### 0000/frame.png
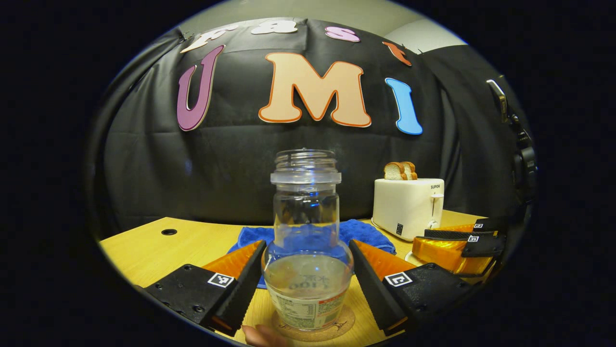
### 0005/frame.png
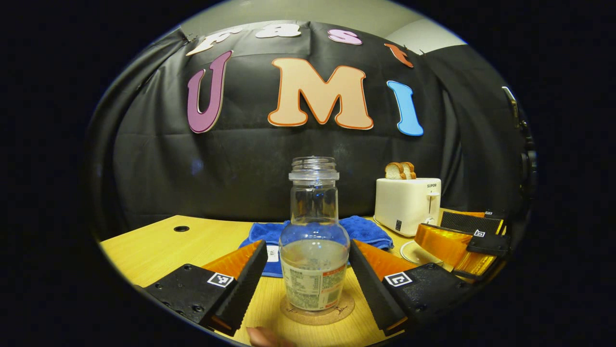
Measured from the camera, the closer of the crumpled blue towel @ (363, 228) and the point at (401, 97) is the crumpled blue towel @ (363, 228).
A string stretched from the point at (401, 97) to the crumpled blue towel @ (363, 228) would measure fifty-nine centimetres.
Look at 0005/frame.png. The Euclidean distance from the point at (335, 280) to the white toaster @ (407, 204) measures twenty-nine centimetres.
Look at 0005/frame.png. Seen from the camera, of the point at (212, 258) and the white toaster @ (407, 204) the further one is the white toaster @ (407, 204).
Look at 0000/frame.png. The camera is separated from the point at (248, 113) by thirty-seven centimetres.
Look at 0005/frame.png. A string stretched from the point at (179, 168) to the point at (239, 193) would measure twenty-five centimetres.
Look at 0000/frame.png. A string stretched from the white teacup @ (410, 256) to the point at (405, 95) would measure sixty-four centimetres.
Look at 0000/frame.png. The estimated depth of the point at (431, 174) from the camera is fifty-three centimetres.
